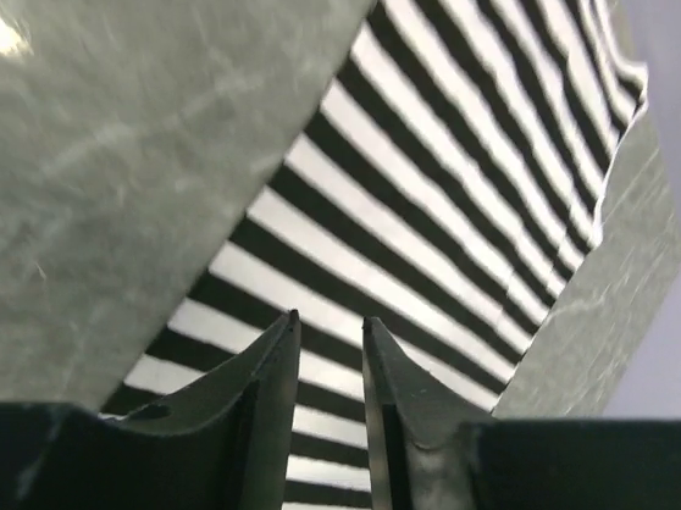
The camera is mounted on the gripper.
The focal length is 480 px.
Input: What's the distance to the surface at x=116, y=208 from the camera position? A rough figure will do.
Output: About 23 cm.
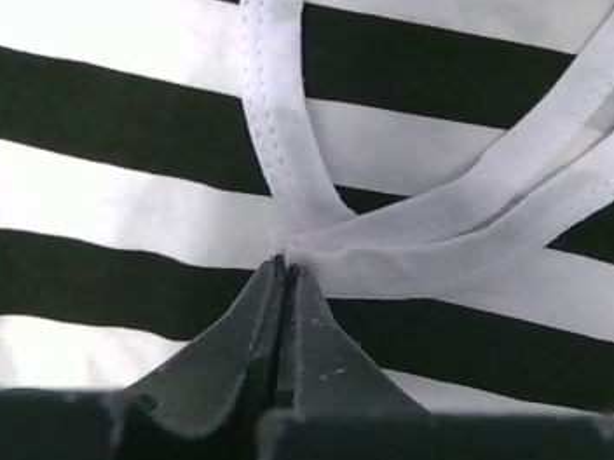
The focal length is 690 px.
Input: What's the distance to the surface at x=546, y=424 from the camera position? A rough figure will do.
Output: About 3 cm.
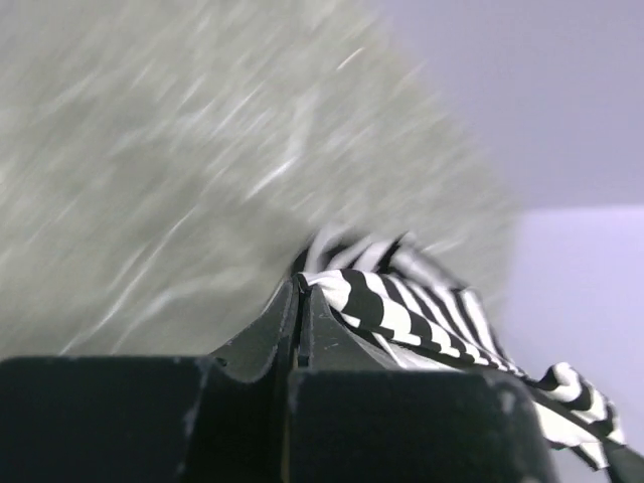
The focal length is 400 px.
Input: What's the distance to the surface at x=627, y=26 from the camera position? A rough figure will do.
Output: About 45 cm.
